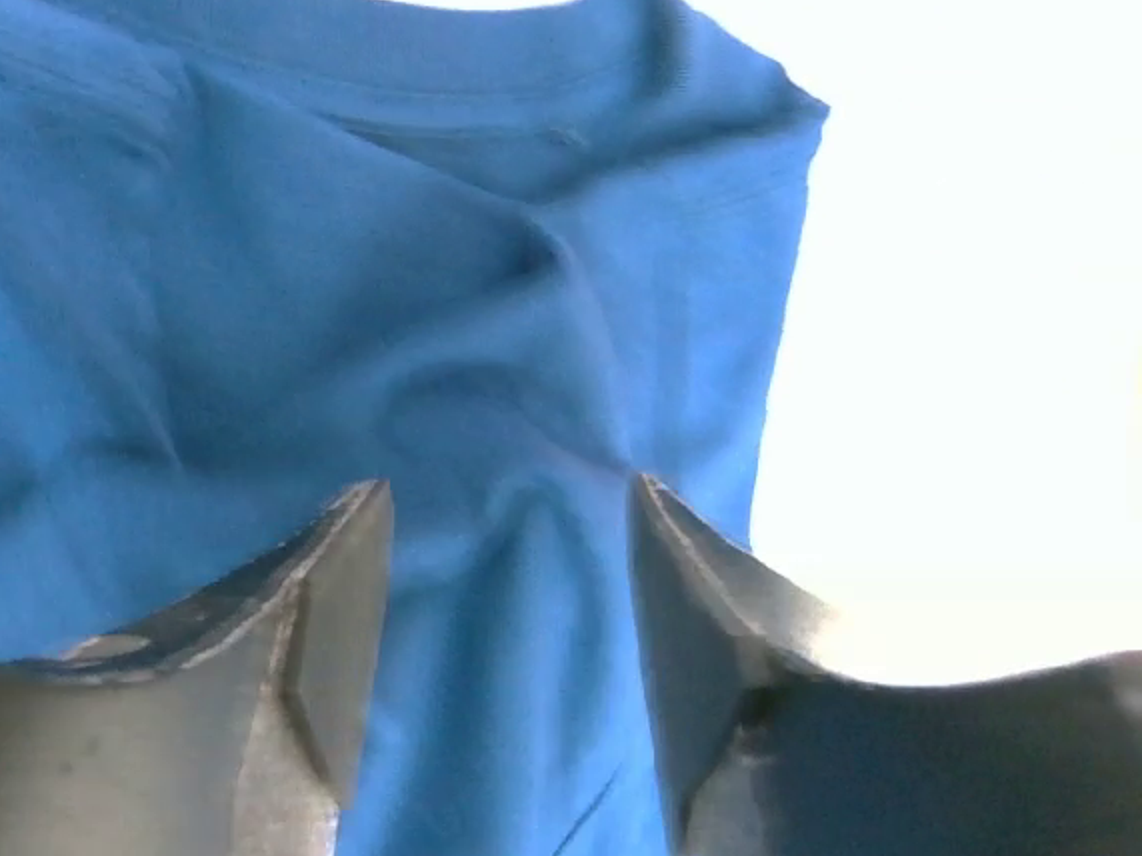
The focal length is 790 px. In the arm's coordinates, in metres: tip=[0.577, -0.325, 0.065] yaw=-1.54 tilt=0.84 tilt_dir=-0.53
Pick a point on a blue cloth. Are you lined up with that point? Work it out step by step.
Blue cloth: at (233, 239)
Spot straight below the gripper: (457, 470)
Error right in the picture ≈ -0.041 m
Error up in the picture ≈ 0.048 m
Picture right, in the arm's axes = (cos(yaw), sin(yaw)) = (cos(-1.54), sin(-1.54)) = (0.031, -1.000)
Picture up, in the arm's axes = (-sin(yaw), cos(yaw)) = (1.000, 0.031)
Move = error right * picture right + error up * picture up = -0.041 * (0.031, -1.000) + 0.048 * (1.000, 0.031) = (0.047, 0.042) m
New position = tip + move = (0.577, -0.325) + (0.047, 0.042) = (0.624, -0.283) m
Distance to move = sqrt(0.047^2 + 0.042^2) = 0.063 m
Lined up (within 0.02 m)? 0.063 >= 0.02, so no
